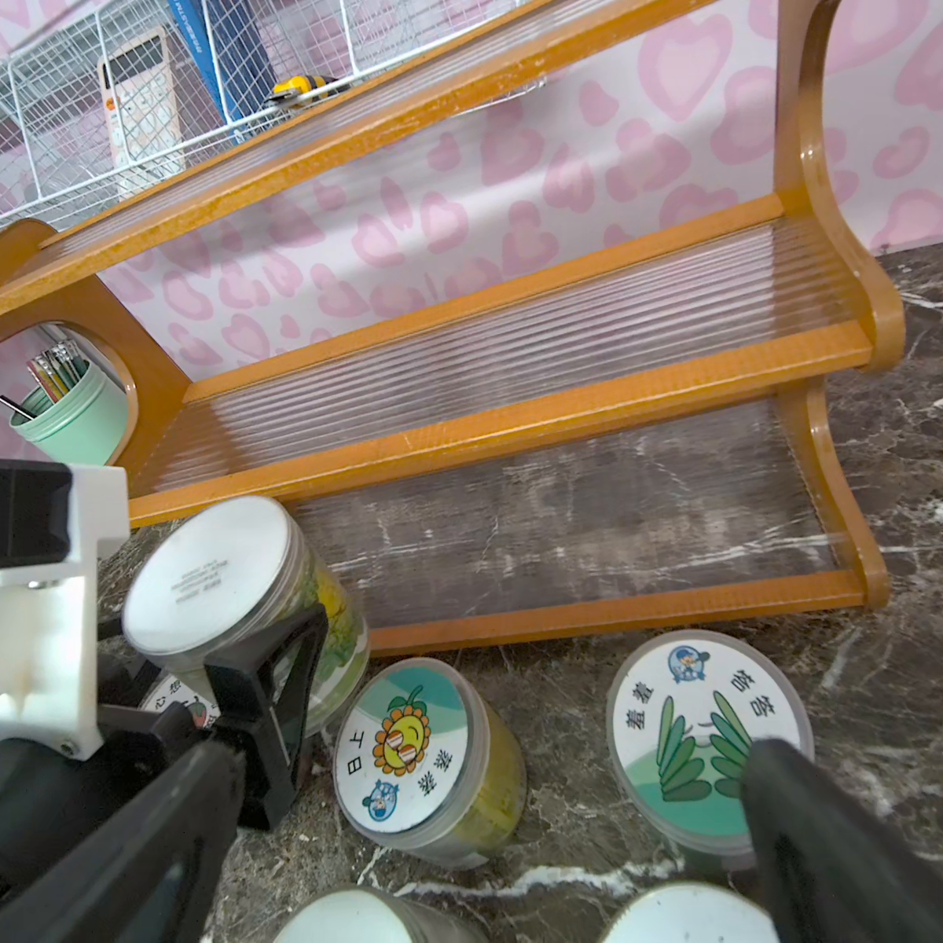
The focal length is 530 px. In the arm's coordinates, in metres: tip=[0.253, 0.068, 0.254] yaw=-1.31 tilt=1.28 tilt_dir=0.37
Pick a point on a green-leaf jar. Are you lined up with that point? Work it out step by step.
Green-leaf jar: at (706, 717)
Going straight down, the gripper lands at: (625, 918)
Gap right in the image ≈ 0.046 m
Gap up in the image ≈ 0.065 m
Image right, in the arm's axes = (cos(yaw), sin(yaw)) = (cos(-1.31), sin(-1.31)) = (0.258, -0.966)
Image up, in the arm's axes = (-sin(yaw), cos(yaw)) = (0.966, 0.258)
Move = gap right × image right + gap up × image up = 0.046 × (0.258, -0.966) + 0.065 × (0.966, 0.258) = (0.075, -0.028) m
Target = tip + move = (0.253, 0.068) + (0.075, -0.028) = (0.328, 0.040) m
Distance to move = √(0.075² + (-0.028)²) = 0.080 m
Lined up (within 0.02 m)? 0.080 ≥ 0.02, so no
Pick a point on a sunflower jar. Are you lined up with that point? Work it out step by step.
Sunflower jar: at (403, 764)
Going straight down, the gripper lands at: (625, 918)
Gap right in the image ≈ -0.104 m
Gap up in the image ≈ 0.064 m
Image right, in the arm's axes = (cos(yaw), sin(yaw)) = (cos(-1.31), sin(-1.31)) = (0.258, -0.966)
Image up, in the arm's axes = (-sin(yaw), cos(yaw)) = (0.966, 0.258)
Move = gap right × image right + gap up × image up = -0.104 × (0.258, -0.966) + 0.064 × (0.966, 0.258) = (0.035, 0.117) m
Target = tip + move = (0.253, 0.068) + (0.035, 0.117) = (0.288, 0.185) m
Distance to move = √(0.035² + 0.117²) = 0.122 m
Lined up (within 0.02 m)? 0.122 ≥ 0.02, so no
